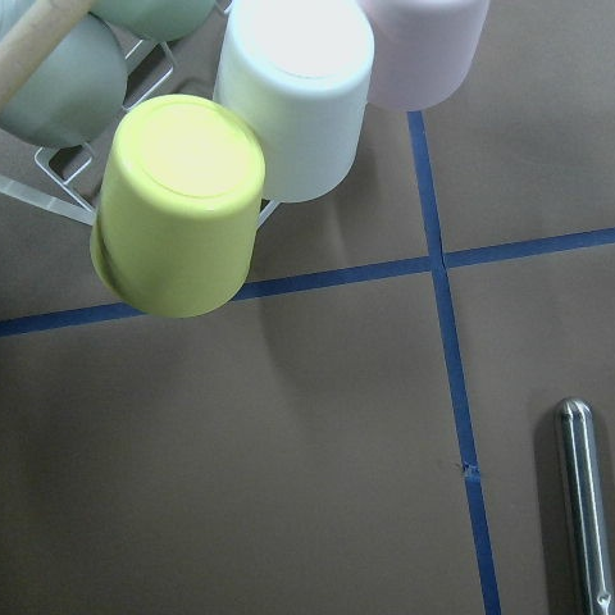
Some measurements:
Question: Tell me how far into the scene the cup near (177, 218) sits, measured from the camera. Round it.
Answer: 22 centimeters.

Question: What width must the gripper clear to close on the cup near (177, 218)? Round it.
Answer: 6 centimeters.

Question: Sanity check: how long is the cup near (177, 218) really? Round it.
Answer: 10 centimeters.

